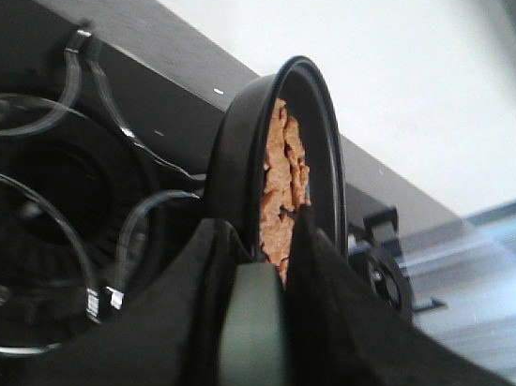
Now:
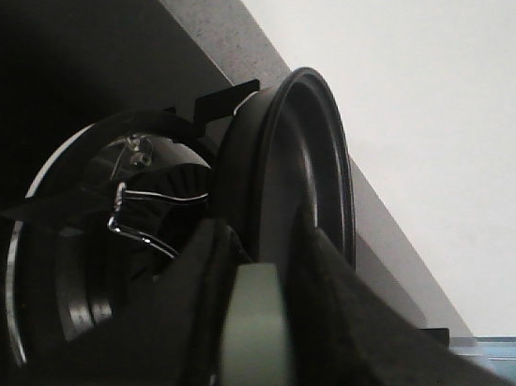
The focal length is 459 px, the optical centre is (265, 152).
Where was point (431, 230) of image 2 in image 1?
[370, 129]
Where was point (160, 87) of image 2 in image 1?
[5, 53]
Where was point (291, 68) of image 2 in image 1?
[170, 9]
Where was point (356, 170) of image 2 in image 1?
hidden
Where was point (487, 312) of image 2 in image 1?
[457, 192]
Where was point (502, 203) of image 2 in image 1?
[420, 84]
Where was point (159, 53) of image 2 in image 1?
out of view
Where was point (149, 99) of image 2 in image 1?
out of view
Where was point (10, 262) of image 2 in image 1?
out of view
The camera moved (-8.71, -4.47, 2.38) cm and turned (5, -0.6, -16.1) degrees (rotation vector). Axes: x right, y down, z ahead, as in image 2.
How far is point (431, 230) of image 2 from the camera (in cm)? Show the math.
In image 1: (370, 129)
Lens distortion: small
Corrected for the turn = (370, 129) rotated by (-5, 0.6, 16.1) degrees = (372, 199)
Disparity in x = 372 - 431 = -59 px
Pixels from centre = 372 - 265 = 107 px
Depth = (focal length · move right - pixels from centre · move ahead) / disparity = (459 · (-8.71) - 107 · 2.38) / (-59) = (-3997.89 - 254.66) / (-59) = -4252.55 / (-59) = 72.1 cm
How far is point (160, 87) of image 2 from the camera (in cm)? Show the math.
In image 1: (5, 53)
Lens distortion: small
Corrected for the turn = (5, 53) rotated by (-5, 0.6, 16.1) degrees = (48, 29)
Disparity in x = 48 - 160 = -112 px
Pixels from centre = 48 - 265 = -217 px
Depth = (focal length · move right - pixels from centre · move ahead) / disparity = (459 · (-8.71) - (-217) · 2.38) / (-112) = (-3997.89 - (-516.46)) / (-112) = -3481.43 / (-112) = 31.1 cm
